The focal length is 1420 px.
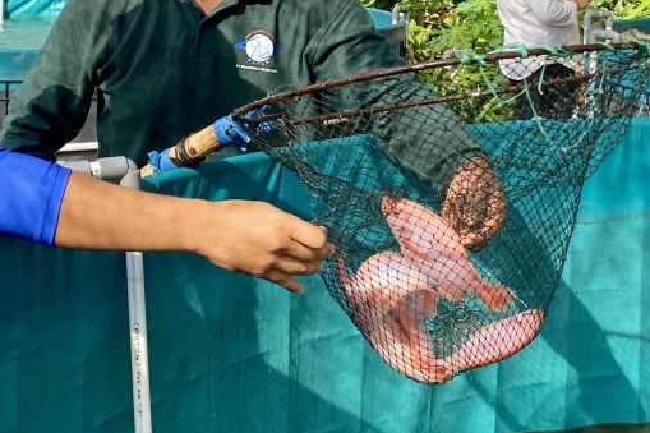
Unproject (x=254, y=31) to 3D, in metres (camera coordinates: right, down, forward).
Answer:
(-0.17, -0.45, 3.43)

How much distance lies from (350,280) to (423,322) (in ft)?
0.68

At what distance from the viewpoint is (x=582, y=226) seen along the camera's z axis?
4.84 meters

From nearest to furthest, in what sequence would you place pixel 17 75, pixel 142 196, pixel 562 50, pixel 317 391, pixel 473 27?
pixel 142 196 < pixel 562 50 < pixel 317 391 < pixel 17 75 < pixel 473 27

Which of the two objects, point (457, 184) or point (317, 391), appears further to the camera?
point (317, 391)

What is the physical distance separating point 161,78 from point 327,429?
1395mm

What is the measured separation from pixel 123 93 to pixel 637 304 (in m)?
2.24

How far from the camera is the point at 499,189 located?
138 inches

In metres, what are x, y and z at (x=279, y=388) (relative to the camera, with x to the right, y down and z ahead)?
(-0.14, 0.51, 4.20)

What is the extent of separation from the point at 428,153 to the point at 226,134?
514 millimetres

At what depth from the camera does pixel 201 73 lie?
3513 millimetres

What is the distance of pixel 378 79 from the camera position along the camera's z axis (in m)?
3.25

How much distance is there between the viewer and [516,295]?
11.8 feet

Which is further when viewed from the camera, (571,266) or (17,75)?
(17,75)

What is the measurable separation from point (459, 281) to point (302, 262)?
133cm

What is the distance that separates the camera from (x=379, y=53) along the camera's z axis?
3.36 meters

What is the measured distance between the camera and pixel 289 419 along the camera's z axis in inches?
168

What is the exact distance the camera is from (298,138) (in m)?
3.25

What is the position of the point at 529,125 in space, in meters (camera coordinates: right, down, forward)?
(0.53, -0.24, 3.72)

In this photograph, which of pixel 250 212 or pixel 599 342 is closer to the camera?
pixel 250 212

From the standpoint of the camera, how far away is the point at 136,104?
138 inches

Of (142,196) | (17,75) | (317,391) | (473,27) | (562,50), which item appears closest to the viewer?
(142,196)

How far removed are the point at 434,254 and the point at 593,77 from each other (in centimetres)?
62
